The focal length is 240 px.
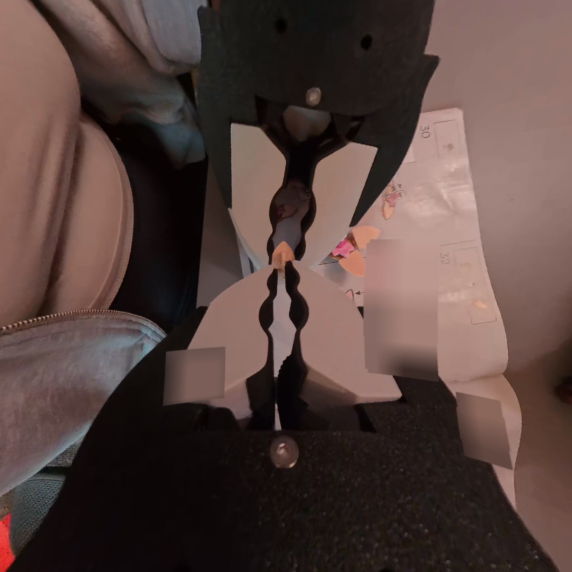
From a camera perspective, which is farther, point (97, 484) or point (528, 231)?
point (528, 231)

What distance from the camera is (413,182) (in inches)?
6.97

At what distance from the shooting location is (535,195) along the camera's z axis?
0.177 metres

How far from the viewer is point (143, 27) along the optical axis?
0.496ft

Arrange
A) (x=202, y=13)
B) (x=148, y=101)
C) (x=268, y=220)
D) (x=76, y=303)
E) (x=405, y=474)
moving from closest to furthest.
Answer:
1. (x=405, y=474)
2. (x=202, y=13)
3. (x=268, y=220)
4. (x=76, y=303)
5. (x=148, y=101)

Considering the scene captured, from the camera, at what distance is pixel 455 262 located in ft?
0.579

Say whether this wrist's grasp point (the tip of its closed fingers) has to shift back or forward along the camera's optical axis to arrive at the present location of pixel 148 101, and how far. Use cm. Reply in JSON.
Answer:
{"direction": "forward", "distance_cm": 7.9}

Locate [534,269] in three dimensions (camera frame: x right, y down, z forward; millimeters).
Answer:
(183, -12, 177)

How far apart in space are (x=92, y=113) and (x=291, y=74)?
0.257 metres

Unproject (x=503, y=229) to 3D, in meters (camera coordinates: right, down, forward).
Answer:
(0.161, -0.042, 0.177)

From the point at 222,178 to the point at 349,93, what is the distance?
66 millimetres

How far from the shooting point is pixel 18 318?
4.97 inches

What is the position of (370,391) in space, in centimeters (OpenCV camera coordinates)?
(2.3, 2.8, 6.5)

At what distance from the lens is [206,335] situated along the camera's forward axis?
82 millimetres

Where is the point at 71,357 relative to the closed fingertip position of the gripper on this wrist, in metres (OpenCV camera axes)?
(-0.146, 0.060, 0.022)

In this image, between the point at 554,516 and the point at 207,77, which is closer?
the point at 207,77

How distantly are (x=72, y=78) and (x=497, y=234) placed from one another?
0.308 metres

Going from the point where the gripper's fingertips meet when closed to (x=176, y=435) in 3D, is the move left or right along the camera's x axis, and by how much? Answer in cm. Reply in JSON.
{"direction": "left", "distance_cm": 2.4}

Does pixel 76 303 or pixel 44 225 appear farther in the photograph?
pixel 76 303

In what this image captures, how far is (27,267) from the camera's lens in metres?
0.128

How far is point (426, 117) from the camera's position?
177 mm

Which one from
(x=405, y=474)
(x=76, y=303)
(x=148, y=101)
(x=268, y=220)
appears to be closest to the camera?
(x=405, y=474)

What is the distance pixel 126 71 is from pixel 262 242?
0.182 metres

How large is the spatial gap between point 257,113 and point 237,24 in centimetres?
2.6

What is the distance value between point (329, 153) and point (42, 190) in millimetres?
158

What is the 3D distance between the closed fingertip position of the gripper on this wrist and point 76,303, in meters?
0.155

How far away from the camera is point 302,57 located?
8.7 centimetres
